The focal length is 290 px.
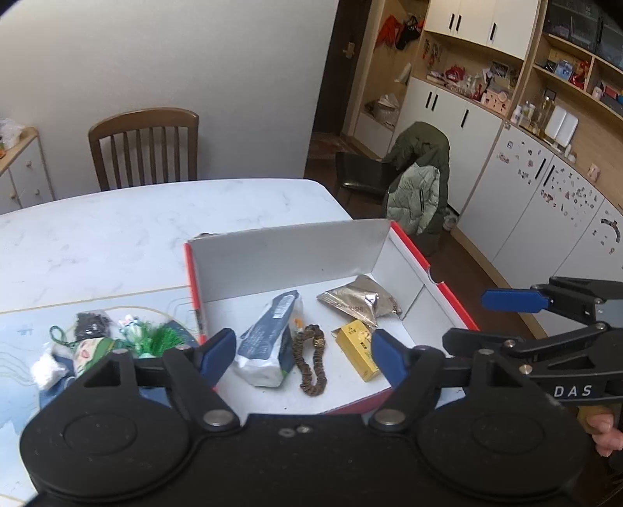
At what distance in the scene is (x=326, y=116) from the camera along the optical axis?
2.81 metres

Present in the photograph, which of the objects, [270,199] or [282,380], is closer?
[282,380]

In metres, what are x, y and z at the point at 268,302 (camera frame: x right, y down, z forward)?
(-0.050, 0.049, 0.394)

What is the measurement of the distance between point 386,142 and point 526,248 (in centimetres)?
161.8

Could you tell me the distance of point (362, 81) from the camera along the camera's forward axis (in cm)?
251.0

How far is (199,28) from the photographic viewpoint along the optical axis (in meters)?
0.77

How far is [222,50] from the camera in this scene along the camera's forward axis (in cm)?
87.6

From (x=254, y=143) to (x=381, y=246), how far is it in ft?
3.39

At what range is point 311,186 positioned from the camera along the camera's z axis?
63.8 cm

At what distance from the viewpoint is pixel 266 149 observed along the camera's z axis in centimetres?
128.7

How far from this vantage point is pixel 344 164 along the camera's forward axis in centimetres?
147.6

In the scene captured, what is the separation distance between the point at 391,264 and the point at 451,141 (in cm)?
191.9

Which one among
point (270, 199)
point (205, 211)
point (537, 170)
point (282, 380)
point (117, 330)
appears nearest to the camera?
point (282, 380)

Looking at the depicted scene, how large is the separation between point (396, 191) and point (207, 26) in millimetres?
1103

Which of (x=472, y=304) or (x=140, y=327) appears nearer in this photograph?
(x=140, y=327)

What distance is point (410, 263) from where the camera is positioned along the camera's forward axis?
370mm

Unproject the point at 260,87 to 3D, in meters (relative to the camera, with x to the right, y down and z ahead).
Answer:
(-0.191, -0.758, 1.054)

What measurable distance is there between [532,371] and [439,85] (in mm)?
2473

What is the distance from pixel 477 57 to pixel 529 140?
1.01 m

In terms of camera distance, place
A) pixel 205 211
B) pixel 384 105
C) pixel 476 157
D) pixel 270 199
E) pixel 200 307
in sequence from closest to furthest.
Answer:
1. pixel 200 307
2. pixel 205 211
3. pixel 270 199
4. pixel 476 157
5. pixel 384 105

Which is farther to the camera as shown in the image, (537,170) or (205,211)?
(537,170)

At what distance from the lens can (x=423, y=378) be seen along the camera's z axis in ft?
0.25

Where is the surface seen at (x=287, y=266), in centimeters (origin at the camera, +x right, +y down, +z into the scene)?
(-2.3, 0.0, 38.9)
